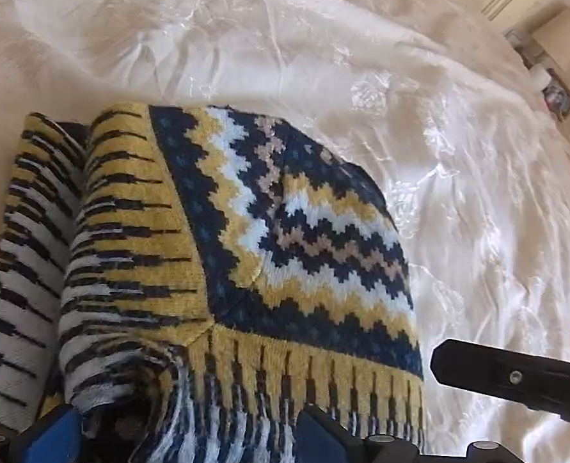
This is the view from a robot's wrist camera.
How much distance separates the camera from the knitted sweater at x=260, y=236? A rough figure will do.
Around 218 mm

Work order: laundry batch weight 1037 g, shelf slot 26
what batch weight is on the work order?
1037 g

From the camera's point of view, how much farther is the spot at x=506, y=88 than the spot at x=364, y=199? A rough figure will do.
Around 659 mm

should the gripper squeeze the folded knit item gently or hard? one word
Gently

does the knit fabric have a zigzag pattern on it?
Yes, part of it has stepped zigzag bands.

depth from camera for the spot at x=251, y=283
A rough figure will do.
Around 201 mm

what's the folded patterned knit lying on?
a shiny white bedspread

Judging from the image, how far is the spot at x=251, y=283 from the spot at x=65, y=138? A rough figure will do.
Around 106 mm

